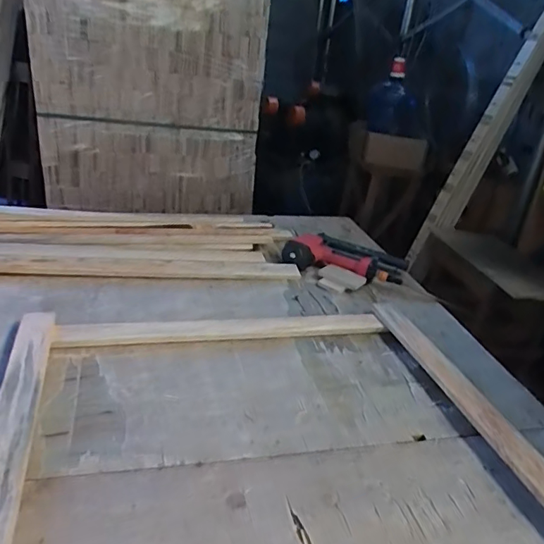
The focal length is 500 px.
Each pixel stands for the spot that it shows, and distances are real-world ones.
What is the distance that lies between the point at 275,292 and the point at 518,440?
2.023ft

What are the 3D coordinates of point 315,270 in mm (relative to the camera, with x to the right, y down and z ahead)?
(119, -5, 1364)

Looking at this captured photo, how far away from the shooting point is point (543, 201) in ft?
6.464

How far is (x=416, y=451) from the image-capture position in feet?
2.754

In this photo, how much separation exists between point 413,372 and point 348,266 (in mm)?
405

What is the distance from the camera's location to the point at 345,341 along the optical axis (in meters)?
1.107

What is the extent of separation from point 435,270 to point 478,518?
4.805 ft

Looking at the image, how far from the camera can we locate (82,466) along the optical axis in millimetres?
714

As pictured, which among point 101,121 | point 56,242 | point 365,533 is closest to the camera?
point 365,533

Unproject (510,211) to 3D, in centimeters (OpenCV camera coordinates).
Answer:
(106.4, -26.9, 221.1)

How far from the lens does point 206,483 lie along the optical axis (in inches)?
28.40

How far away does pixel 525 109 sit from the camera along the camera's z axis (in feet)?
6.778

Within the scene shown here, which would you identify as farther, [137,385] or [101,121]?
[101,121]

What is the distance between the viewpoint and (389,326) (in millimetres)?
1143

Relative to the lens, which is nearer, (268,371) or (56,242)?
(268,371)

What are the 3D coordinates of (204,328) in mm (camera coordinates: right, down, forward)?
(-142, 120, 1049)

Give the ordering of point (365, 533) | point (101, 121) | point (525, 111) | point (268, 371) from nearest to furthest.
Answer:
point (365, 533) < point (268, 371) < point (101, 121) < point (525, 111)

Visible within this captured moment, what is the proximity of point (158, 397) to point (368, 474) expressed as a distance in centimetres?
37.1

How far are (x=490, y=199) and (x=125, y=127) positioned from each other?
1.578 meters

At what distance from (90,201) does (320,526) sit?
168.4cm

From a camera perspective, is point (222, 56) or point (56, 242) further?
point (222, 56)

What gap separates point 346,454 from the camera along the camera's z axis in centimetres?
80.9

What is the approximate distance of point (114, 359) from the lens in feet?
3.044
